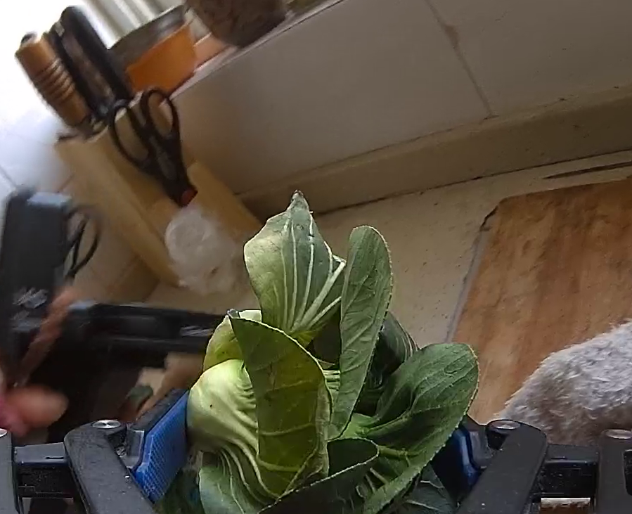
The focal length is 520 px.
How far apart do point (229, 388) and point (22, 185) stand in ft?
1.728

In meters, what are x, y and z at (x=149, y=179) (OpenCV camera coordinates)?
(-0.148, -0.070, 0.450)

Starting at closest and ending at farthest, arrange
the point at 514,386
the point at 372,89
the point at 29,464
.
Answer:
the point at 29,464 → the point at 514,386 → the point at 372,89

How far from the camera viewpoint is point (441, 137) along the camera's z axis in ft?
1.258

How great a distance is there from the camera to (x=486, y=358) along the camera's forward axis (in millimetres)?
231

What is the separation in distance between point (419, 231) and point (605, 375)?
0.234 m

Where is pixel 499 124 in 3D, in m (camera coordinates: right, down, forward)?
(0.130, -0.095, 0.350)

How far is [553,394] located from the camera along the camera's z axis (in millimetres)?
169

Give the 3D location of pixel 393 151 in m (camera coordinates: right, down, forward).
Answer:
(0.062, -0.085, 0.415)

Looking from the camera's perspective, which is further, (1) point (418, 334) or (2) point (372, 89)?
(2) point (372, 89)

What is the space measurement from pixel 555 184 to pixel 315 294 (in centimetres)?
26.6

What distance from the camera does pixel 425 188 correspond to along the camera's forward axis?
1.373 ft

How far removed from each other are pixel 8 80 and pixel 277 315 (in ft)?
1.873

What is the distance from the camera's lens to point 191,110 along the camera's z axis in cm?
49.6

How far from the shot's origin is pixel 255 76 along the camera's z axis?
0.433 m

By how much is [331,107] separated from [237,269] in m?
0.161

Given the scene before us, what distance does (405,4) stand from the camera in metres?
0.325

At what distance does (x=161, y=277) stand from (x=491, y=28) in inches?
17.37

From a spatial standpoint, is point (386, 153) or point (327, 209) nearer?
point (386, 153)

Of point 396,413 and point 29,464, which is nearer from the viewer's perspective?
point 29,464

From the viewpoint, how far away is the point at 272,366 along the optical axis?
4.11 inches

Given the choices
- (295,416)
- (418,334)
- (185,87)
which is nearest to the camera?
(295,416)

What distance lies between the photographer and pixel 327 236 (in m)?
0.460
